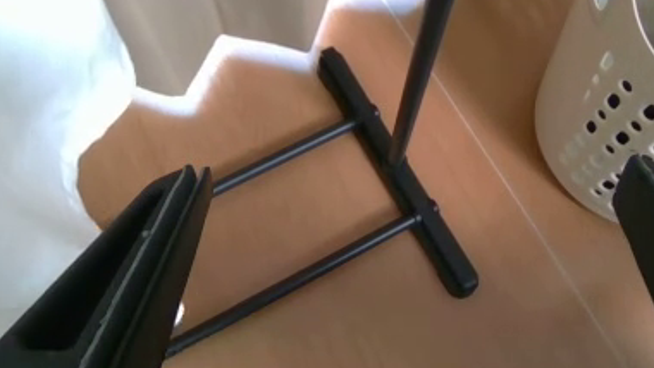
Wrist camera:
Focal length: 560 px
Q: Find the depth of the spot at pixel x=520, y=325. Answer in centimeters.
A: 70.4 cm
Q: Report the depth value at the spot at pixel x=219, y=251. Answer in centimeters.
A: 75.2 cm
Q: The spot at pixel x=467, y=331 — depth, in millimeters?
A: 704 mm
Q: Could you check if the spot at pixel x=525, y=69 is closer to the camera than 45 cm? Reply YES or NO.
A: NO
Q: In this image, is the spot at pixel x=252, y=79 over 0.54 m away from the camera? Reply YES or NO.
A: YES
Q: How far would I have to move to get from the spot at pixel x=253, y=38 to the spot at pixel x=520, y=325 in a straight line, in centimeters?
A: 54.4 cm
